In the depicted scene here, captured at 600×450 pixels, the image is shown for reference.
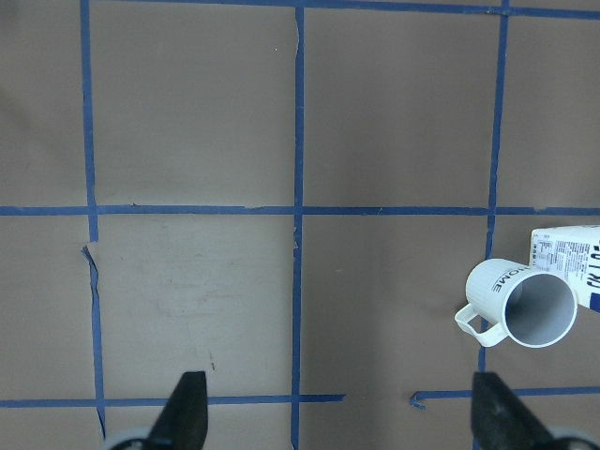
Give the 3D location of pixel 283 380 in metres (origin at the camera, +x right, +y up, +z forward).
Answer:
(-0.024, -0.193, 0.548)

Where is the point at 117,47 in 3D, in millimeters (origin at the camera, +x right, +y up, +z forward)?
(-209, 203, 491)

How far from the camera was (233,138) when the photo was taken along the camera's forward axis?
51.1 cm

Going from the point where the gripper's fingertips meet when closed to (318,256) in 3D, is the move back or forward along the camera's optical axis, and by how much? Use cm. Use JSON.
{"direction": "forward", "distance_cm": 37.3}

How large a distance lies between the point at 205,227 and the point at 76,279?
165mm

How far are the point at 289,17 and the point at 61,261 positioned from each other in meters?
0.390

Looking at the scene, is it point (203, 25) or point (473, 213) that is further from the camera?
point (473, 213)

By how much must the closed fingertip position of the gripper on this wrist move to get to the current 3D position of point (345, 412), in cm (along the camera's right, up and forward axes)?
(4.3, -18.1, 39.8)

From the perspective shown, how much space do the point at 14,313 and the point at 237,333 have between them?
26.5 centimetres

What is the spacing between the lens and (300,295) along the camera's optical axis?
1.763 feet

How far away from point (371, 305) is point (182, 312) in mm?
234

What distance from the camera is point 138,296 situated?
0.524m

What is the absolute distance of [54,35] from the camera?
0.484 metres

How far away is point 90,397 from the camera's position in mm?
534

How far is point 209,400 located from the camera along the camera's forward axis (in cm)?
54.4

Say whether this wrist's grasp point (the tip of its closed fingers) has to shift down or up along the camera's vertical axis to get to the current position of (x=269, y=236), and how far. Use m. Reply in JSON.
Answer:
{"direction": "up", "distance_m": 0.045}

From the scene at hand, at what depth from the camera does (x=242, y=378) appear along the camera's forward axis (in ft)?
1.786

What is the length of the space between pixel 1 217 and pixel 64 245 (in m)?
0.076

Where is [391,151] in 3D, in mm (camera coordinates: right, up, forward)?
(107, 91, 526)

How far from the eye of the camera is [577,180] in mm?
547

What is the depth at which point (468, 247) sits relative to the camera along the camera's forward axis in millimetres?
547

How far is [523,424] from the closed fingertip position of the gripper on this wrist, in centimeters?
6.6

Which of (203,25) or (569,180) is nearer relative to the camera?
(203,25)

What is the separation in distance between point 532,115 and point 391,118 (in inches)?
6.96
